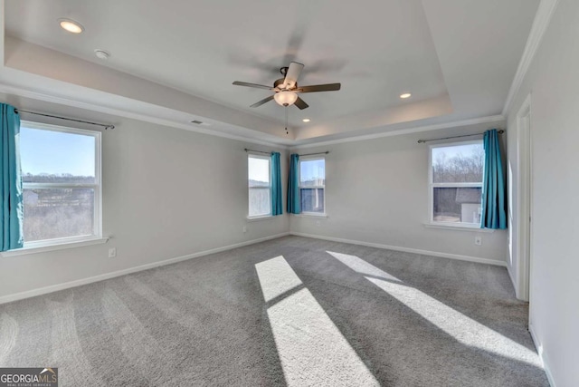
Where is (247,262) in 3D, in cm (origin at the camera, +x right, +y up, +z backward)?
(-74, -121, -421)

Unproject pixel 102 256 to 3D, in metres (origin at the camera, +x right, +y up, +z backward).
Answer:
(-2.68, -0.91, -3.44)

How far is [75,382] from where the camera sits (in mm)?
1606

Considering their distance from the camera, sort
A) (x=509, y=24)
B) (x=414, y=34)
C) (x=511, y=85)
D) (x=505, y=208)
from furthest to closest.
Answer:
(x=505, y=208) > (x=511, y=85) > (x=414, y=34) > (x=509, y=24)

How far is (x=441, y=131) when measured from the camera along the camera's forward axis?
4.39 meters

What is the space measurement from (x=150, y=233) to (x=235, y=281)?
5.68ft

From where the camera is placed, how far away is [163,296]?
2881 mm

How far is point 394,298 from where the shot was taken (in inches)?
110

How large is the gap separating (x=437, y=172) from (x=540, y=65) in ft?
9.29

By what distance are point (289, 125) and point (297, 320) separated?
424 cm

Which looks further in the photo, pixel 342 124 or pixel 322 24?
pixel 342 124

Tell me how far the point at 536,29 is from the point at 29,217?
17.6ft

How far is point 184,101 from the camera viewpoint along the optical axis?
11.8ft

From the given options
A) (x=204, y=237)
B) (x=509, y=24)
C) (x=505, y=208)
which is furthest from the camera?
(x=204, y=237)

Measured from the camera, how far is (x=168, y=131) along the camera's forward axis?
4148 millimetres

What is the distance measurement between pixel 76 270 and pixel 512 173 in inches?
233

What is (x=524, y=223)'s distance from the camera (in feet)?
8.76

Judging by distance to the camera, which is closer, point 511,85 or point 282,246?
point 511,85

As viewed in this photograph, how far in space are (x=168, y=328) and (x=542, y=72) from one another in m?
3.71

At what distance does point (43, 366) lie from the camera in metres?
1.75

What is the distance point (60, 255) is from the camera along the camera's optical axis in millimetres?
3100

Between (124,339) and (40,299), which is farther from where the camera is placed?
(40,299)

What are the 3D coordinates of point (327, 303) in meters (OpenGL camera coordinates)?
(0.42, -1.23, -2.70)
